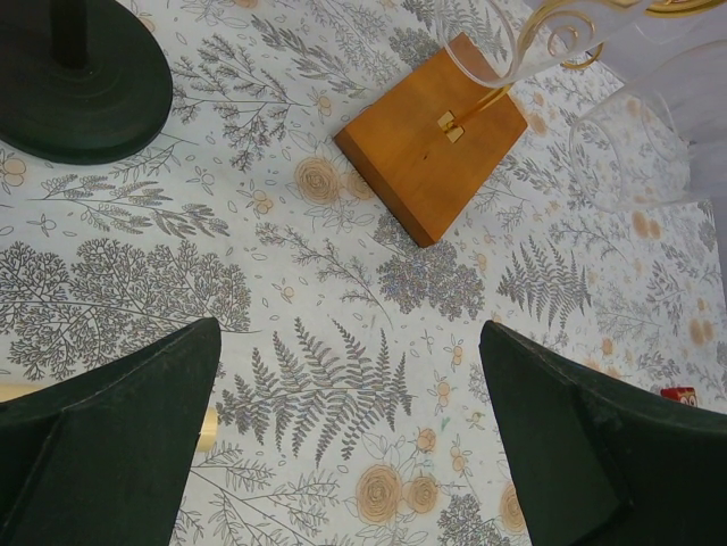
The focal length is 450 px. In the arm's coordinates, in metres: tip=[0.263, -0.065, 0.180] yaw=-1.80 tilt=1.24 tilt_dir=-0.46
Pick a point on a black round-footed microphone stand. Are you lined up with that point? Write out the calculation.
Black round-footed microphone stand: at (84, 71)
Going straight down, the gripper lands at: (214, 367)
Error right in the image ≈ -0.099 m
Error up in the image ≈ 0.165 m
Image right, in the arm's axes = (cos(yaw), sin(yaw)) = (cos(-1.80), sin(-1.80)) = (-0.227, -0.974)
Image up, in the arm's axes = (-sin(yaw), cos(yaw)) = (0.974, -0.227)
Move = error right * image right + error up * image up = -0.099 * (-0.227, -0.974) + 0.165 * (0.974, -0.227) = (0.183, 0.059) m
Goal = tip + move = (0.263, -0.065) + (0.183, 0.059) = (0.446, -0.006) m
Length of the move = sqrt(0.183^2 + 0.059^2) = 0.192 m
Lined up (within 0.02 m)? 0.192 >= 0.02, so no
